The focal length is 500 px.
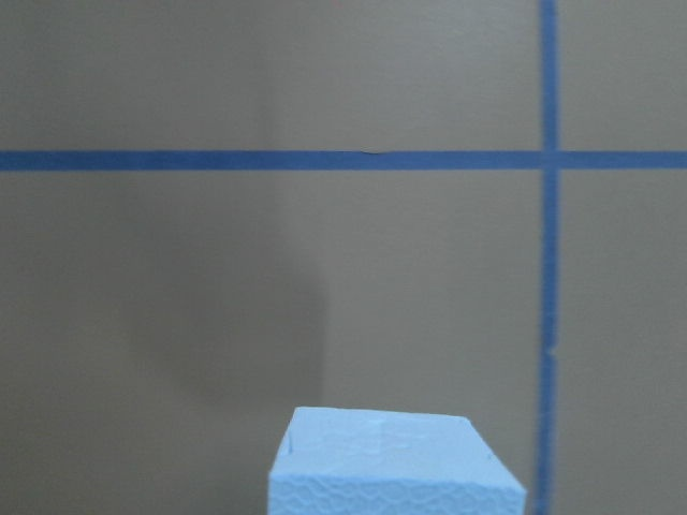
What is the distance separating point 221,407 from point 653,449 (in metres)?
0.238

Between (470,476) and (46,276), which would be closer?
(470,476)

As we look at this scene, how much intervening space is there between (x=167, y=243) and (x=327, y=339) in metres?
0.094

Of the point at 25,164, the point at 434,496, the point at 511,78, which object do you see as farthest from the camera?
the point at 511,78

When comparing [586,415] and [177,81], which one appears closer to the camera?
[177,81]

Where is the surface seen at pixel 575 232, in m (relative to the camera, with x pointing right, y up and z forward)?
(0.125, 0.015, 0.269)

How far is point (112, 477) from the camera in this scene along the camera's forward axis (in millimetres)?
248

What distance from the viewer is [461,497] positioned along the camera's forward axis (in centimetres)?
13.5

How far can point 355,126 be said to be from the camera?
0.255 m

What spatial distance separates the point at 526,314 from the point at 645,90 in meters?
0.138

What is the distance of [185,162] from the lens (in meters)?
0.247

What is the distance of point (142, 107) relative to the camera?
24.5 cm

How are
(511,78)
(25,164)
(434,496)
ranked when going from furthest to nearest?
1. (511,78)
2. (25,164)
3. (434,496)

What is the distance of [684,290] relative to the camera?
0.276m

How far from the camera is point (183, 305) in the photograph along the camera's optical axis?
9.81 inches

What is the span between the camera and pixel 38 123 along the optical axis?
9.46 inches

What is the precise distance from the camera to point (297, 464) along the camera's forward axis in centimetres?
13.9

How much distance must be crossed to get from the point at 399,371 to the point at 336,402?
37mm

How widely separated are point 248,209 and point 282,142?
1.51 inches

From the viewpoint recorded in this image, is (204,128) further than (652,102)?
No

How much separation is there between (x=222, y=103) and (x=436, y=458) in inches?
7.53

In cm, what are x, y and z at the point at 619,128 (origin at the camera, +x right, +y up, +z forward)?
(14.9, 7.1, 26.9)

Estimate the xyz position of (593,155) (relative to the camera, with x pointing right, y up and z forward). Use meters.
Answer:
(0.135, 0.056, 0.268)
